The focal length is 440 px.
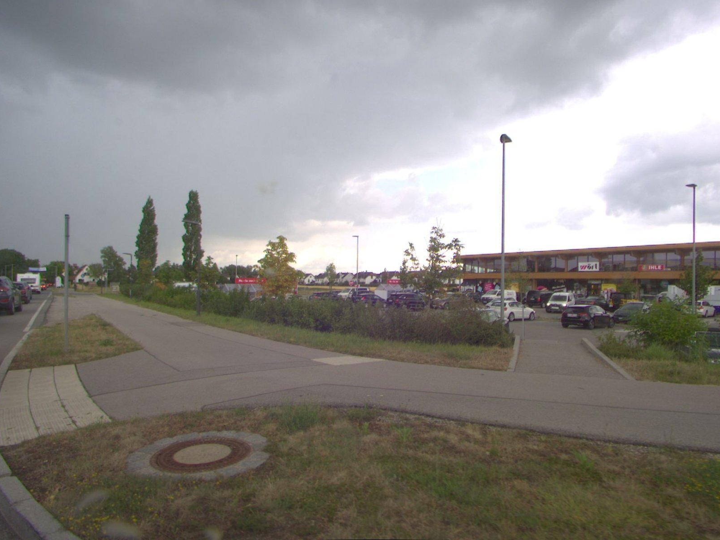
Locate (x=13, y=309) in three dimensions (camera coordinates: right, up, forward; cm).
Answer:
(-1506, -165, 1970)

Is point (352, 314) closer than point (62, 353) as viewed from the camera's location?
No

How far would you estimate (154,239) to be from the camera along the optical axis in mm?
75598

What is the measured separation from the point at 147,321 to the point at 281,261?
10.5 m

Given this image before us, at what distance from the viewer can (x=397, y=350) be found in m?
9.21

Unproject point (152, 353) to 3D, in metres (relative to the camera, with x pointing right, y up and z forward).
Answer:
(-4.07, -1.58, 8.78)

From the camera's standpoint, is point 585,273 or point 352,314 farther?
point 585,273

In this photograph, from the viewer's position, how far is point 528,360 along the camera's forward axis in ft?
29.1

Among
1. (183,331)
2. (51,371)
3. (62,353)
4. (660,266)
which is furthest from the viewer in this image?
(660,266)

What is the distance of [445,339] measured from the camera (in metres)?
12.1

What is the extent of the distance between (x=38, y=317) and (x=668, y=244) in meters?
70.1

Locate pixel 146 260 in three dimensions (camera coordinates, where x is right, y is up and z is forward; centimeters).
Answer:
(-2915, 119, 6143)

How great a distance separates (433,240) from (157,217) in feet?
234

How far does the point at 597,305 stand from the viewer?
44.6 m

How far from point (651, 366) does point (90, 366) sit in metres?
9.62

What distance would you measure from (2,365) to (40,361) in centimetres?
52

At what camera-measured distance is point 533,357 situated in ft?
31.2

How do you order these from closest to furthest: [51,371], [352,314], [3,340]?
[51,371] < [3,340] < [352,314]

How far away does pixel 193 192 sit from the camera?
79.5 metres

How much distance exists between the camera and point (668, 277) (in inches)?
2159

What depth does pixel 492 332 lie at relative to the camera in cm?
1075

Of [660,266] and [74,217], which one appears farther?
[660,266]

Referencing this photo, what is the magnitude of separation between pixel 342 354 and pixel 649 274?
60989 mm
